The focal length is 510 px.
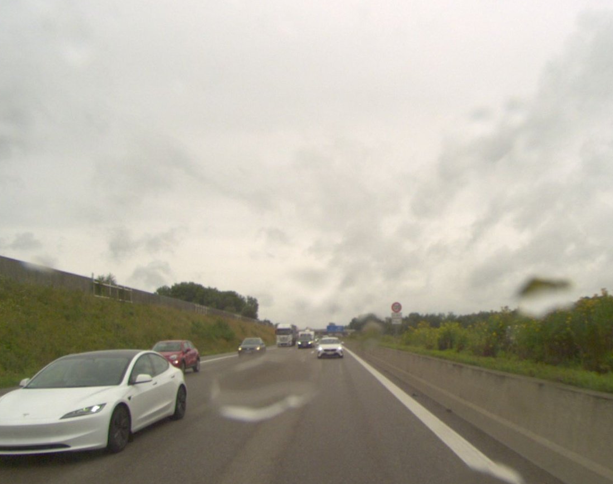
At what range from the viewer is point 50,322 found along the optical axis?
36550 mm

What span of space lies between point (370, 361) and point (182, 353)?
37.7 feet

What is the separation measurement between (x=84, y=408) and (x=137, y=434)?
1116mm

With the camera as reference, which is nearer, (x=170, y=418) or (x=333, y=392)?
(x=170, y=418)

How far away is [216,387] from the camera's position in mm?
16994

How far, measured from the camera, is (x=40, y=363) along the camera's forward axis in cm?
2849

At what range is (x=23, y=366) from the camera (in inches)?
1047

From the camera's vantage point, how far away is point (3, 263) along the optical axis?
40.7 meters

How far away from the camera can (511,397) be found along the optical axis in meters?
6.35

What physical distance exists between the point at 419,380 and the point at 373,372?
7.65 m

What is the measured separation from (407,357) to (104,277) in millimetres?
54091

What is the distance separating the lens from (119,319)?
164 ft

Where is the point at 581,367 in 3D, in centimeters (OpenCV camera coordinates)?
(470, 211, 816)

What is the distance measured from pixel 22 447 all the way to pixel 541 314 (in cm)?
958

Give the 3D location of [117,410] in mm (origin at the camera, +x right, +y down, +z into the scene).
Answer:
(-2617, 2353, 6911)

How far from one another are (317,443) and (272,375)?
566 inches

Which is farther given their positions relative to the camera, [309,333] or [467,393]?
[309,333]

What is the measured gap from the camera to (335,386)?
1575 cm

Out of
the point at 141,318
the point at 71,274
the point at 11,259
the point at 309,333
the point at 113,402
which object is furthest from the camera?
the point at 309,333

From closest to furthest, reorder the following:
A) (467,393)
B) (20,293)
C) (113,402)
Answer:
(113,402)
(467,393)
(20,293)

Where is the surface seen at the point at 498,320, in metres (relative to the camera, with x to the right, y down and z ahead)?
(5.22, 2.12, 13.33)

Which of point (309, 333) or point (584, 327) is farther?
point (309, 333)

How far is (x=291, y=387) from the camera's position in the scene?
15.7 metres
